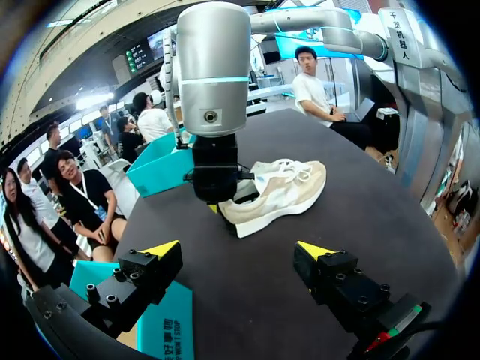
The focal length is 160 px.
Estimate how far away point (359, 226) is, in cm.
27.4
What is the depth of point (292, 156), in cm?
55.9
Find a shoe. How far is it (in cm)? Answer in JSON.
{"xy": [289, 187], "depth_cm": 31.9}
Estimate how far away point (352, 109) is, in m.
1.438
